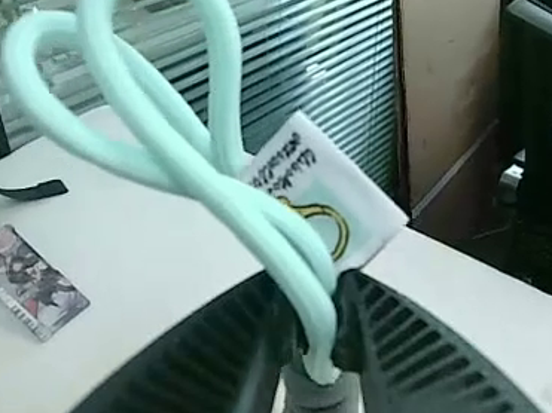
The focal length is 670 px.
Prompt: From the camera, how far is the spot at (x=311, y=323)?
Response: 4.9 inches or so.

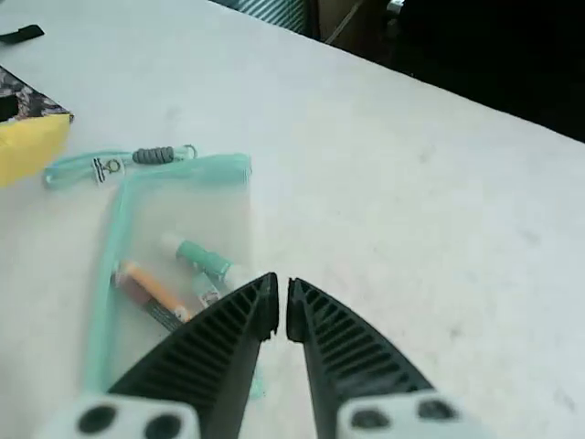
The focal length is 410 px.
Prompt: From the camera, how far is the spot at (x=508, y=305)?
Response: 12.9 inches or so.

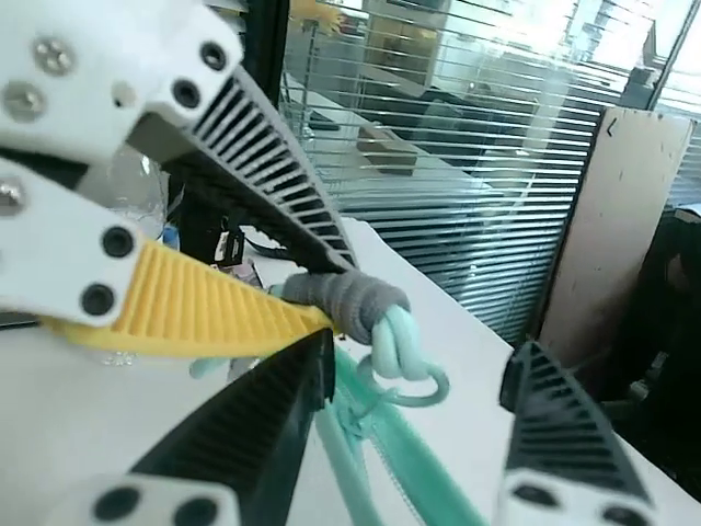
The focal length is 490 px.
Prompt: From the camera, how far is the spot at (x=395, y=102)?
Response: 33.3 inches or so.

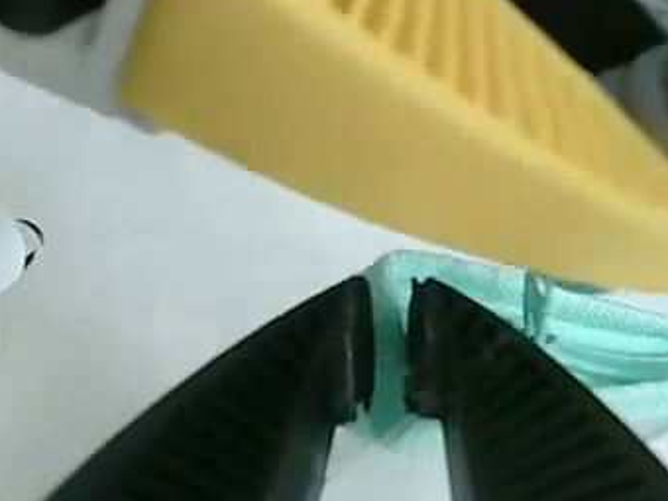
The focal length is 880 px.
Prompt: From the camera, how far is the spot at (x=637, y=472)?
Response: 3.7 inches or so.

